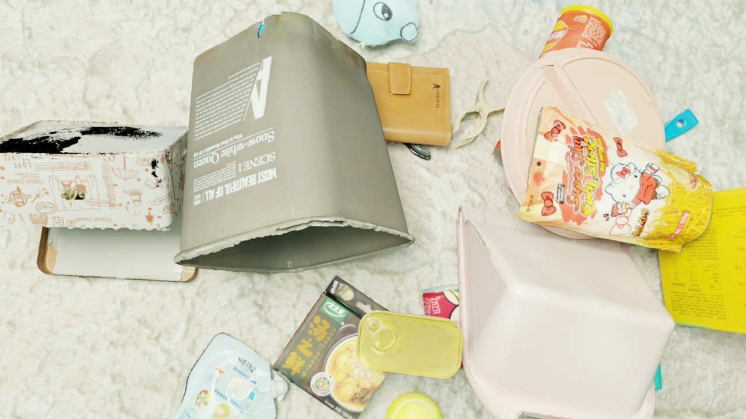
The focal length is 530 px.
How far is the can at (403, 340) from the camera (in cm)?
55.4
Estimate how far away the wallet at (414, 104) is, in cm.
66.6
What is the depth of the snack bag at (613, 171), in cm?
59.5
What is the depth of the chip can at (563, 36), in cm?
67.3
